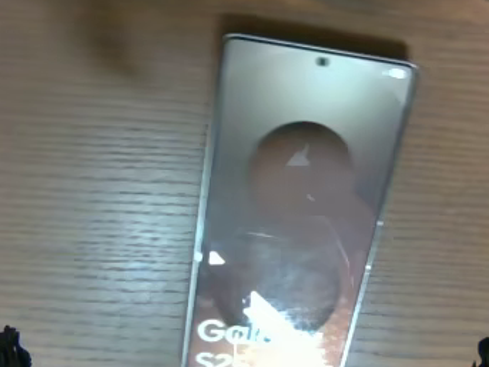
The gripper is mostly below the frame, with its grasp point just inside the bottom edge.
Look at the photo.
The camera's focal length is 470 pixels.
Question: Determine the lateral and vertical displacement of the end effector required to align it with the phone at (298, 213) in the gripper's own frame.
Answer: Right by 0.7 inches; down by 0.9 inches

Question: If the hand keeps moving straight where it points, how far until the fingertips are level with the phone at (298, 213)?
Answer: 4.2 inches

